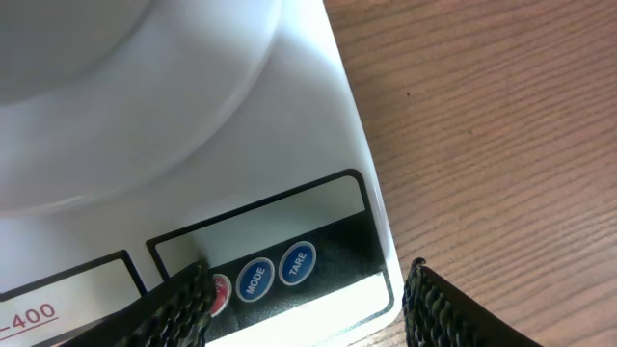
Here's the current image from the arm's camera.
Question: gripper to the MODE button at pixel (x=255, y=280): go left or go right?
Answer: left

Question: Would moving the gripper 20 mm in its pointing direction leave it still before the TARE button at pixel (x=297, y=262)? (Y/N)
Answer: N.

